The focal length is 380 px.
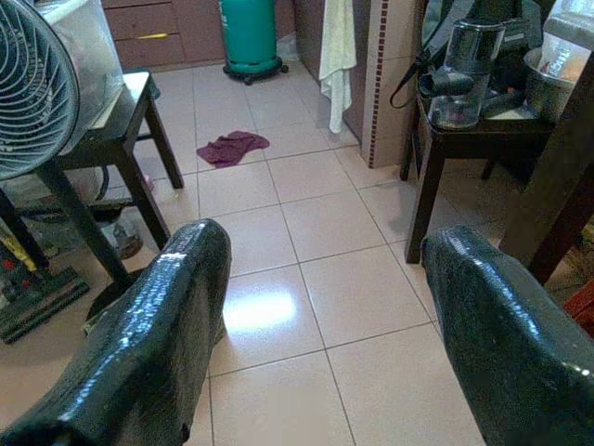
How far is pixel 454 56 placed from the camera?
71.8cm

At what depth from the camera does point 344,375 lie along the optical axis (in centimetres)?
83.1

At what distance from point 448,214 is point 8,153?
3.608 ft

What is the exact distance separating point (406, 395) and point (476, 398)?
82.1cm

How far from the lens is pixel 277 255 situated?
107.0 cm

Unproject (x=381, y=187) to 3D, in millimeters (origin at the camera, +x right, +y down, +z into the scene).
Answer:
(279, -105, 1248)

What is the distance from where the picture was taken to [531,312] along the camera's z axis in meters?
0.062

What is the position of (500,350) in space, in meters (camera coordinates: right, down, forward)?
(0.036, 0.023, 0.066)

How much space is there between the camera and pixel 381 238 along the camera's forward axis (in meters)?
1.093

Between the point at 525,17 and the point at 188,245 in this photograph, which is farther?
the point at 525,17

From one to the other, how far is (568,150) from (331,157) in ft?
3.185

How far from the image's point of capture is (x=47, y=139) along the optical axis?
0.494 m

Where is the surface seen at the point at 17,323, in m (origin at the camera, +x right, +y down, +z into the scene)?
(-0.677, 0.253, 0.899)

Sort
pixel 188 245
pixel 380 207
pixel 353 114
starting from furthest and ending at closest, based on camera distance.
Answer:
pixel 353 114, pixel 380 207, pixel 188 245

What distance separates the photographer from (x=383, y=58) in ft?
3.599

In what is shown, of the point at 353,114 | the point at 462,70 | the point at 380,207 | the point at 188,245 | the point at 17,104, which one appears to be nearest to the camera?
the point at 188,245

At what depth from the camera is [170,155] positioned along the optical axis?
1208mm

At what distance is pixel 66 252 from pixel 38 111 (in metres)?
0.740

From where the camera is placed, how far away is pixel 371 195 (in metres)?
1.222

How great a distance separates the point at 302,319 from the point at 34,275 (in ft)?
2.283

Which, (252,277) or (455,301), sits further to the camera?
(252,277)

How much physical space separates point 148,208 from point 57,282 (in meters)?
0.309

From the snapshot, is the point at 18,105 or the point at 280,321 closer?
the point at 18,105
